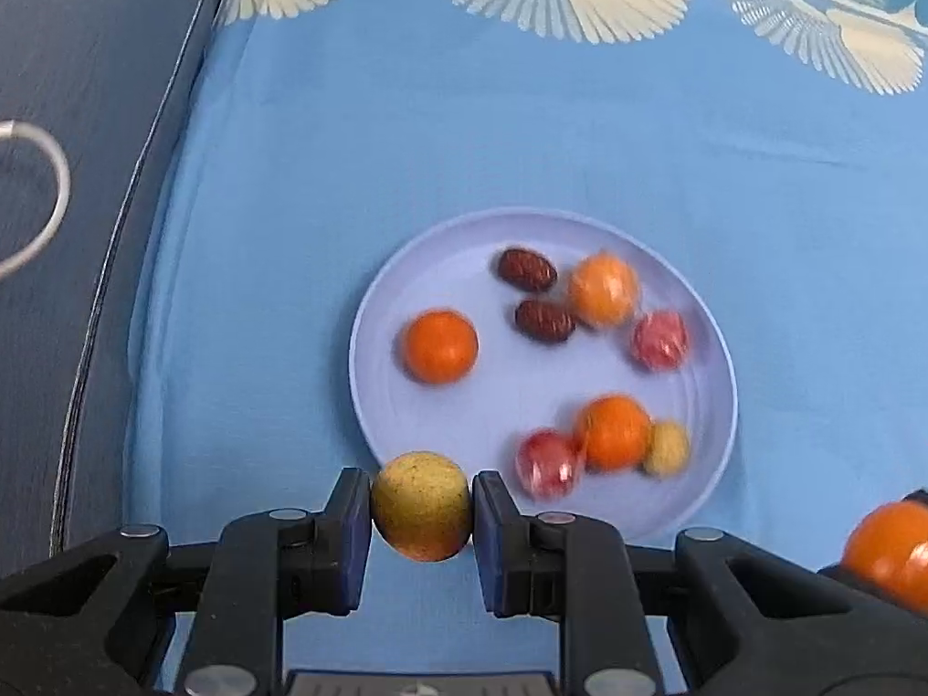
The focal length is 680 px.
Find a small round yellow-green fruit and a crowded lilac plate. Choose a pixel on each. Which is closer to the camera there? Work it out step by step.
Small round yellow-green fruit: pixel (421, 504), depth ≈ 13.1 cm
Crowded lilac plate: pixel (384, 306), depth ≈ 34.3 cm
Comparison: 13.1 < 34.3
Closer to the camera: small round yellow-green fruit
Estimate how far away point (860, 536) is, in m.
0.151
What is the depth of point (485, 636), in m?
0.273
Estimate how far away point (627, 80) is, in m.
0.486
